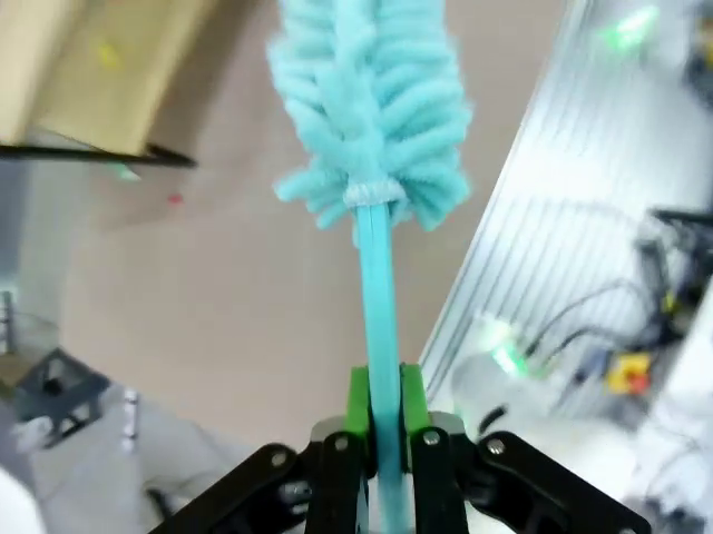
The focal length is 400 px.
depth at the duster at (373, 100) (cm) ... 10.9
farther object (the surface at (99, 450) | the surface at (552, 203)) ... surface at (99, 450)
the surface at (409, 352) depth from viewpoint (cm) ... 57.1
